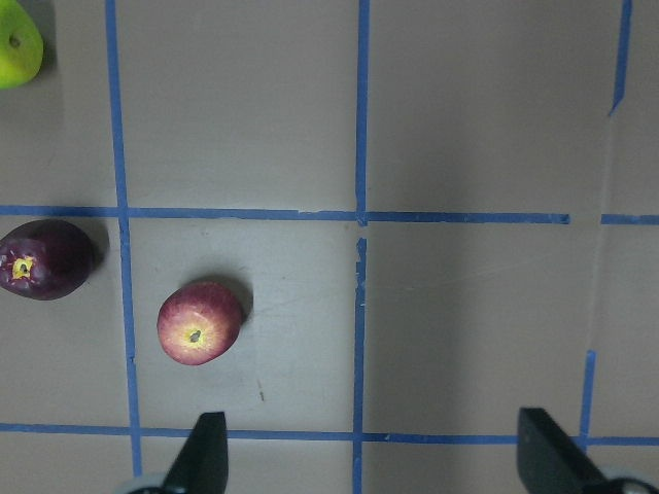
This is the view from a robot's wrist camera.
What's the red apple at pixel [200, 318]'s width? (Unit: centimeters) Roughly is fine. 8cm wide.
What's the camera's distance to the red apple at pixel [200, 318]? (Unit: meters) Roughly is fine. Estimated at 0.43m.
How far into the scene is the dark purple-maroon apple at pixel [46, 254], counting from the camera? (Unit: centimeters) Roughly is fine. Its depth is about 42cm.
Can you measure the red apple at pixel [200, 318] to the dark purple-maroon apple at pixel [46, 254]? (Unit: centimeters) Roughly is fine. I'd say 14cm.
